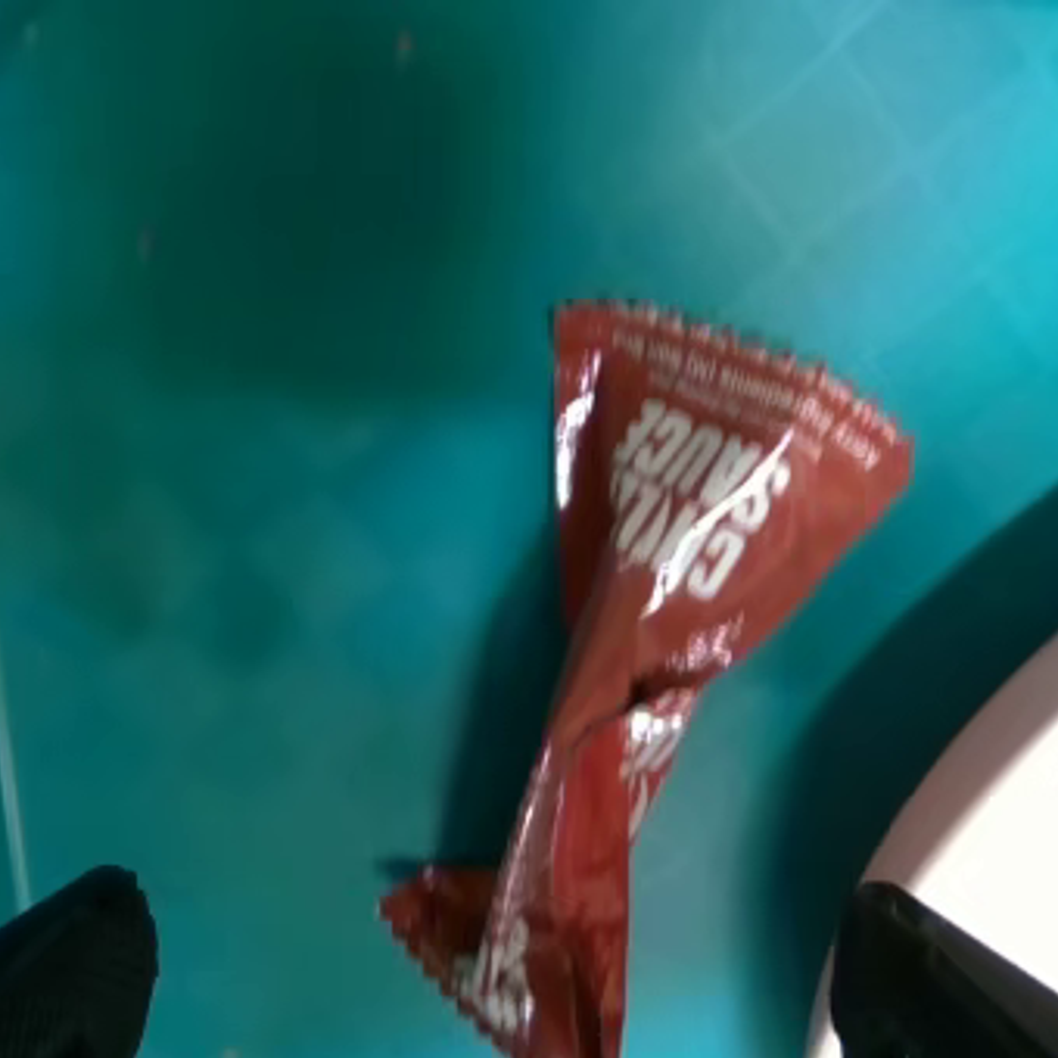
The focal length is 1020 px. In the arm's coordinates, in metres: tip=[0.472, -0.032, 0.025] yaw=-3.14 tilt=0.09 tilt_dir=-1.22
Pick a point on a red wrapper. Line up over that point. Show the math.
Red wrapper: at (729, 465)
Going straight down, the gripper lands at: (488, 866)
Error right in the image ≈ 0.020 m
Error up in the image ≈ 0.043 m
Image right, in the arm's axes = (cos(yaw), sin(yaw)) = (cos(-3.14), sin(-3.14)) = (-1.000, -0.002)
Image up, in the arm's axes = (-sin(yaw), cos(yaw)) = (0.002, -1.000)
Move = error right × image right + error up × image up = 0.020 × (-1.000, -0.002) + 0.043 × (0.002, -1.000) = (-0.020, -0.043) m
Target = tip + move = (0.472, -0.032) + (-0.020, -0.043) = (0.452, -0.075) m
Length of the move = √((-0.020)² + (-0.043)²) = 0.047 m
Lined up already (within 0.02 m)? 0.047 ≥ 0.02, so no
